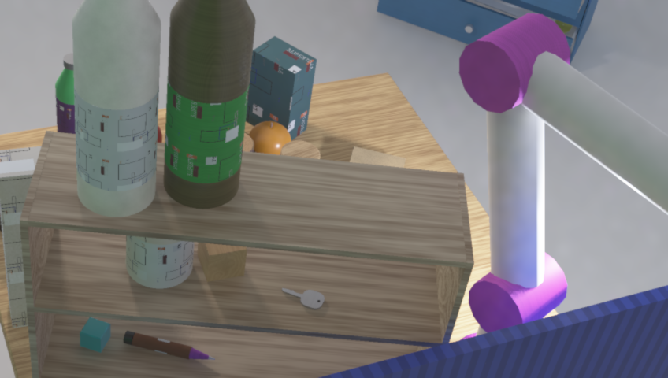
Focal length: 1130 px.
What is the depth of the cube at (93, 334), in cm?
149.3
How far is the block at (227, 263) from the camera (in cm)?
141.2
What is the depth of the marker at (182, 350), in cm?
148.2
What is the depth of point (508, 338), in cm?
136.8
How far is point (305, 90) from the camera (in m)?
2.023
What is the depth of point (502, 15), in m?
3.521
